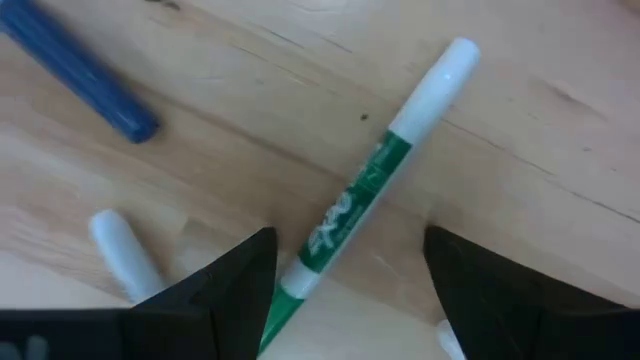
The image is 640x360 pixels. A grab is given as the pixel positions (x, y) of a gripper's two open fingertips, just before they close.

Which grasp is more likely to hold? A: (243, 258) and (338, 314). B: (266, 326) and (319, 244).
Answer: A

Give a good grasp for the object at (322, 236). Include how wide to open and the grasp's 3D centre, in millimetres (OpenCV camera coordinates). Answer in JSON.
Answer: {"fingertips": [[281, 231], [349, 275]], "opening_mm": 27, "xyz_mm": [-1, 24, 106]}

